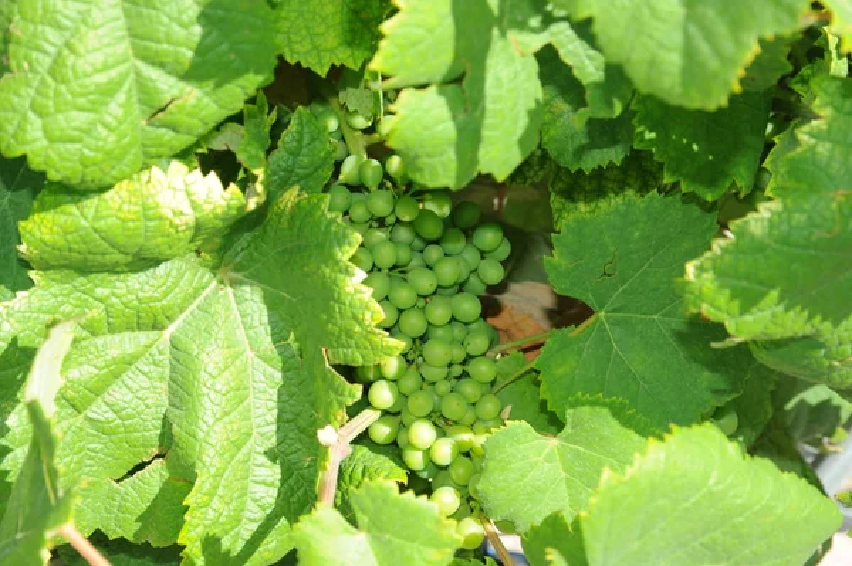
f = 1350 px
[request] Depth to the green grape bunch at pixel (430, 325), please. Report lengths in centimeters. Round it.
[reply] Close to 48 cm.
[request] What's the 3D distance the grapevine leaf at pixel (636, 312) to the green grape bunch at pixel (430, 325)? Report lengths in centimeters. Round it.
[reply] approx 7 cm
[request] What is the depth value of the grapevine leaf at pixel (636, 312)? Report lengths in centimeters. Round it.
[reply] 49 cm.
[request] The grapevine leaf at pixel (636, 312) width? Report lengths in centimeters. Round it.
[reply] About 8 cm.
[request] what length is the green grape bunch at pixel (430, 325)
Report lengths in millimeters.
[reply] Approximately 157 mm.
